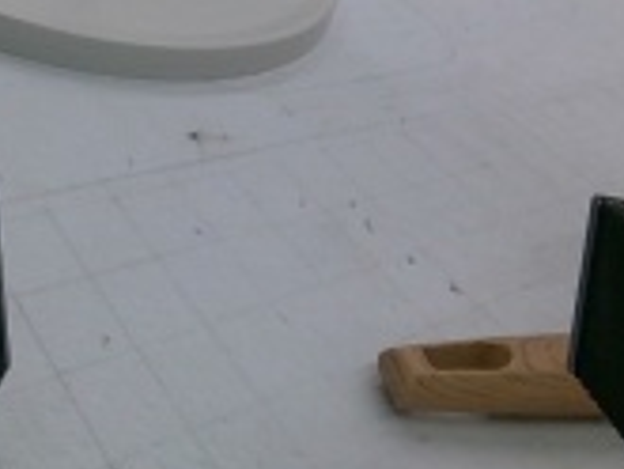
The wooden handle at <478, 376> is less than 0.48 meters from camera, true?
Yep
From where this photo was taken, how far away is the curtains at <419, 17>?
No curtains in view, so I can't say.
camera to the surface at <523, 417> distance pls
Estimated at 0.214 meters.
